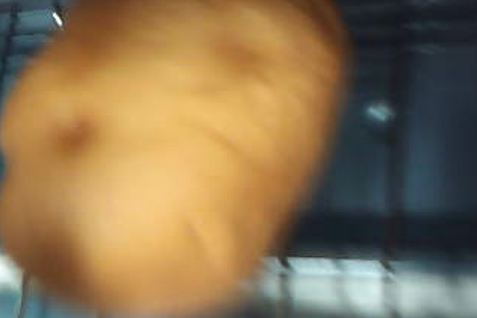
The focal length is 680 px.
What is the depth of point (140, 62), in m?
0.12
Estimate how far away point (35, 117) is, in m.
0.13
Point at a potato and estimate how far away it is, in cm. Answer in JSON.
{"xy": [165, 129], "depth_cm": 12.0}
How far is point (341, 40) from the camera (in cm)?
13.2
